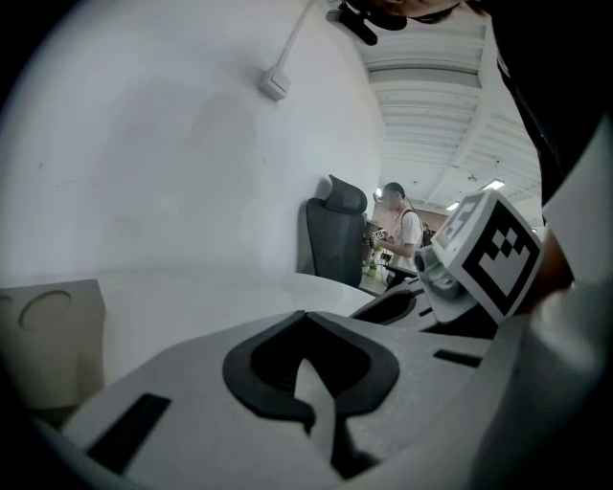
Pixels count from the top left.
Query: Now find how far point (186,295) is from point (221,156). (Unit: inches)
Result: 13.7 in.
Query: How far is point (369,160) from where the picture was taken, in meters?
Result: 1.388 m.
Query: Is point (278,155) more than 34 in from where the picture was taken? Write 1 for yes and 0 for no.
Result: 0
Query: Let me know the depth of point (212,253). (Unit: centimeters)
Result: 37.3 cm.
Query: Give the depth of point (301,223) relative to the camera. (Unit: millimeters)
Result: 693 mm.
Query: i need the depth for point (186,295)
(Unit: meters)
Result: 0.213 m.
